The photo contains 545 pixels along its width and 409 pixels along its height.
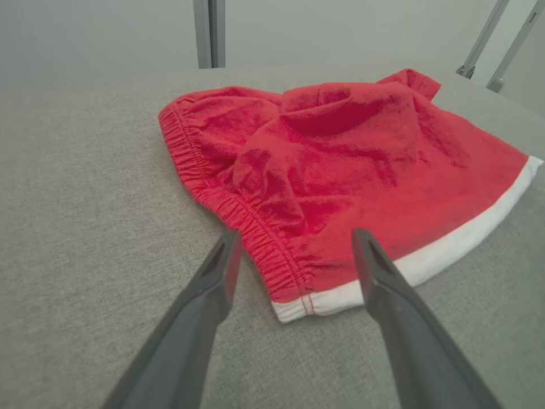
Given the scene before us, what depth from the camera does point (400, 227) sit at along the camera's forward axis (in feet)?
0.544

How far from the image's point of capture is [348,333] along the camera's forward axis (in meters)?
0.141

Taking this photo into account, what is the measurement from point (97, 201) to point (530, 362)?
0.920ft

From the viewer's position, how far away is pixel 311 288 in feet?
0.429

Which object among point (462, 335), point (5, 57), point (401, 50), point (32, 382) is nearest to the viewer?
point (32, 382)

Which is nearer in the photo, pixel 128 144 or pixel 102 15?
pixel 128 144

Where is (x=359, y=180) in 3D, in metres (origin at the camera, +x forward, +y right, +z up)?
(0.182, 0.058, 0.016)

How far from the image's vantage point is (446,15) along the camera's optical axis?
2.704ft

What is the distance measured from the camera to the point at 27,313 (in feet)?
0.431

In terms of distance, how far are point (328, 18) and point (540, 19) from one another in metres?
0.723

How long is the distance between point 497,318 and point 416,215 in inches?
3.25

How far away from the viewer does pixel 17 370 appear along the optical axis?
0.381ft

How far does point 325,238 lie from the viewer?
145mm

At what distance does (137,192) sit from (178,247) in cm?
5.3

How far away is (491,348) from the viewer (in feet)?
0.472

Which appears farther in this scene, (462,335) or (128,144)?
(128,144)

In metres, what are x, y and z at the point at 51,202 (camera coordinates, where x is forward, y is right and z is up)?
(0.176, -0.131, 0.001)

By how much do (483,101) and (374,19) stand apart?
0.447 meters

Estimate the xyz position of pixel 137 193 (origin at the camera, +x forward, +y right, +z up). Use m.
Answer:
(0.187, -0.085, 0.006)

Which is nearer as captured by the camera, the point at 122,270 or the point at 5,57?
the point at 122,270

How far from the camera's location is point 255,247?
144 mm

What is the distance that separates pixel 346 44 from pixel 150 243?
0.809 meters

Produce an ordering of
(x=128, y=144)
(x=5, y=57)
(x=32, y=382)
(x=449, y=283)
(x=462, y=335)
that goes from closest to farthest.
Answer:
(x=32, y=382) < (x=462, y=335) < (x=449, y=283) < (x=128, y=144) < (x=5, y=57)
